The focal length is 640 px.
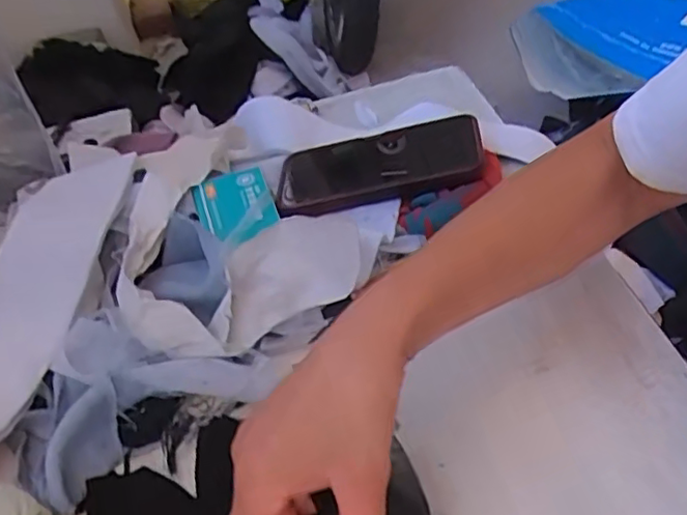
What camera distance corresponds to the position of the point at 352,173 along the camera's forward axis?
19.70 inches

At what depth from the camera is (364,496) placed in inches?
11.11

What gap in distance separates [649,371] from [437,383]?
0.128m

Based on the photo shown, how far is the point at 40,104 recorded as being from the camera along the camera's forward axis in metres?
1.316

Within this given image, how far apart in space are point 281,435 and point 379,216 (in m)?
0.243

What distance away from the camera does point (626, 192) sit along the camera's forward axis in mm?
355

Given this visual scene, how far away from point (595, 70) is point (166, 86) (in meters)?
0.905

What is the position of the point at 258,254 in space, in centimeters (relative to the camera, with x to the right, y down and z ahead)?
(-5.5, -0.2, 43.0)

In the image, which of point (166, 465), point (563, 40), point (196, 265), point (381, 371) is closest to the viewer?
point (381, 371)

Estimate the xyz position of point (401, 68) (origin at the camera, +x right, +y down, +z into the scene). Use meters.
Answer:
(0.153, -0.496, 1.672)

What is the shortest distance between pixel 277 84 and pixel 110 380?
1069 mm

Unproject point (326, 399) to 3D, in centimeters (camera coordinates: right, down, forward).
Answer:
(-0.7, 6.2, 28.4)

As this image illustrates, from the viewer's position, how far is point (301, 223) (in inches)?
17.01

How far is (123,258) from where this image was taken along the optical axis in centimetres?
44.9

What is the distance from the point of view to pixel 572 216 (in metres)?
0.348

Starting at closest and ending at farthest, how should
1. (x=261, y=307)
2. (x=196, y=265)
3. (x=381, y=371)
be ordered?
1. (x=381, y=371)
2. (x=261, y=307)
3. (x=196, y=265)

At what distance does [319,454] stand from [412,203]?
0.248 meters

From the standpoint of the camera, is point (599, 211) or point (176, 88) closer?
point (599, 211)

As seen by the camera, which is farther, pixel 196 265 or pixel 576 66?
pixel 576 66

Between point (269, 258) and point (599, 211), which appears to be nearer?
point (599, 211)

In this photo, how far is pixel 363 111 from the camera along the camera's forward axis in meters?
0.639

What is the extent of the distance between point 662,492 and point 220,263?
296 millimetres

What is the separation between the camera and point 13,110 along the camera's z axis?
540mm
